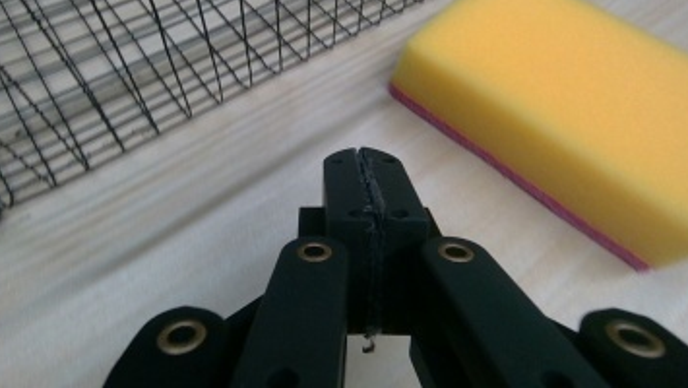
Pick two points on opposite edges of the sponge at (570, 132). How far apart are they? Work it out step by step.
Physical size ~ 7.3 cm
Edge pixels: (531, 190), (642, 31)
Size in pixels = sqrt((642 - 531)**2 + (190 - 31)**2) = 194 px
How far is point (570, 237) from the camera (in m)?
0.147
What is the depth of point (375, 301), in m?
0.080
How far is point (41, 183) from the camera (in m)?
0.148
